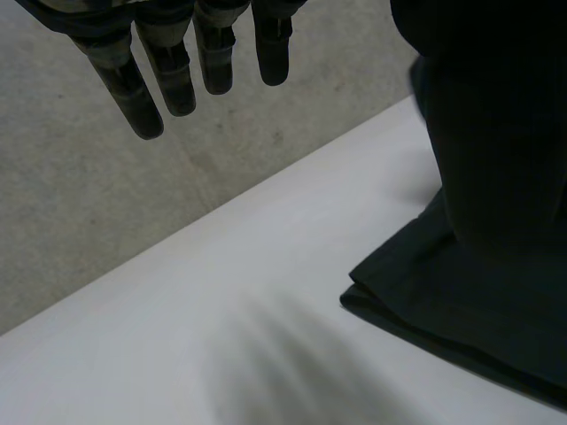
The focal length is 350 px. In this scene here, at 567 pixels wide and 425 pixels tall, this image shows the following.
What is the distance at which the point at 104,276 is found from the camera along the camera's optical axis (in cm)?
67.1

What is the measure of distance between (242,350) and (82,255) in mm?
463

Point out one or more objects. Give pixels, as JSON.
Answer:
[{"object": "shorts", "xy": [425, 283]}]

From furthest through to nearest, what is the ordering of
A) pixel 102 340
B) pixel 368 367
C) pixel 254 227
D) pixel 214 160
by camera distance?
pixel 214 160 → pixel 254 227 → pixel 102 340 → pixel 368 367

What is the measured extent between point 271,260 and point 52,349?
350 mm

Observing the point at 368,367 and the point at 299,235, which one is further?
the point at 299,235

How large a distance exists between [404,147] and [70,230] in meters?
0.631

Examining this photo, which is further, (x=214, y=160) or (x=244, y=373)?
(x=214, y=160)

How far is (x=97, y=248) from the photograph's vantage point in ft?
2.186

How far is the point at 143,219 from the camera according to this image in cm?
69.6

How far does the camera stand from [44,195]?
0.615m

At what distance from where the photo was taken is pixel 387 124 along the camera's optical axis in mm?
789

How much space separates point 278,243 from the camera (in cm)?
51.2

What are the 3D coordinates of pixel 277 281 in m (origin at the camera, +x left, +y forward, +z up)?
(0.008, 0.428, -0.081)

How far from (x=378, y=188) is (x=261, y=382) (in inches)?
13.19

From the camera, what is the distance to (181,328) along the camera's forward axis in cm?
42.7

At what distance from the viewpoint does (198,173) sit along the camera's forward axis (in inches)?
28.78

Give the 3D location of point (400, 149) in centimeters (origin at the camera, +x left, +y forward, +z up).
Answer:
(-20.7, 61.7, 11.8)
